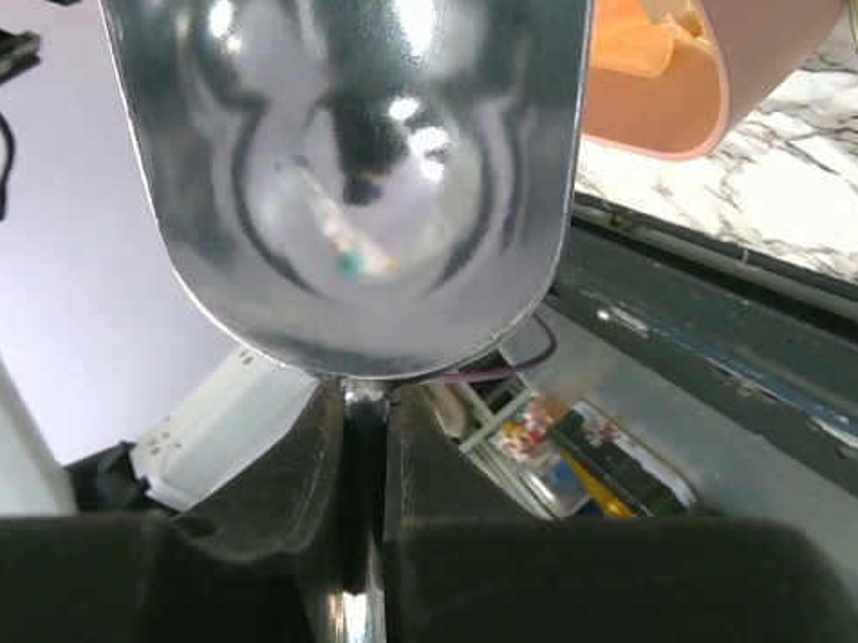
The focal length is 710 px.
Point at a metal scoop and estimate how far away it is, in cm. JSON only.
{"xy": [347, 31], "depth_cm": 8.4}
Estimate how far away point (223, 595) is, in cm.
4.1
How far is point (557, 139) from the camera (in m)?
0.091
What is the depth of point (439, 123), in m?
0.090
